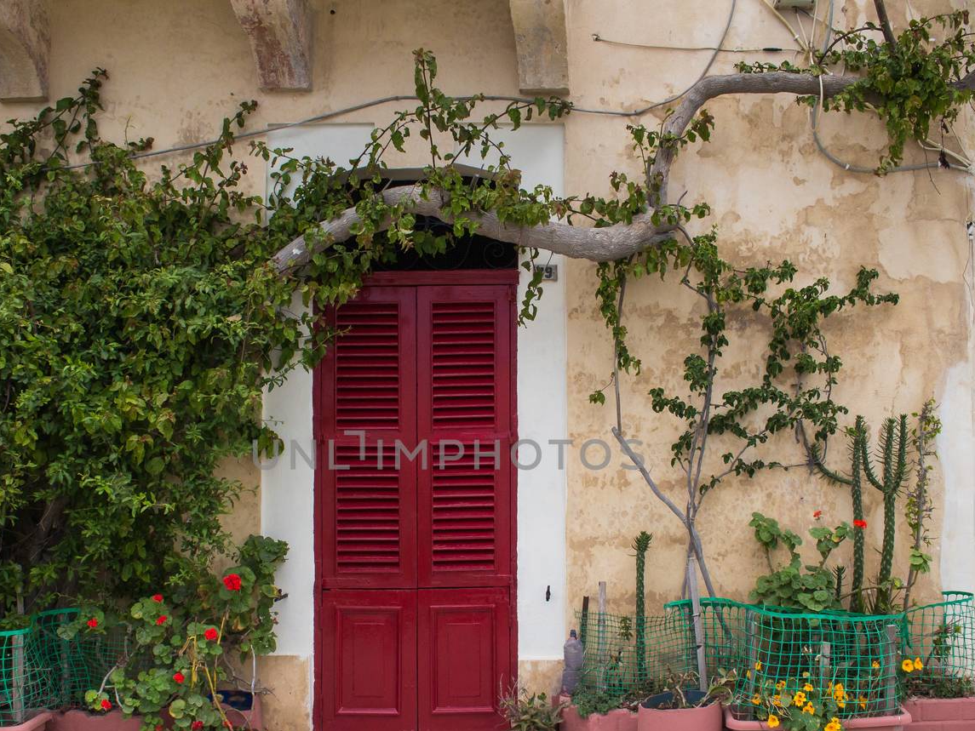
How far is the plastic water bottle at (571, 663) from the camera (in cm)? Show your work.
Endpoints: (575, 629), (570, 696)
Real size ≈ 36.5 cm
Size in the image = √((575 − 570)² + (696 − 629)²) = 67 px
Focal length ≈ 1030 px
Depth = focal length × real size ÷ size in the image = 1030 × 36.5 ÷ 67 = 561.1 cm
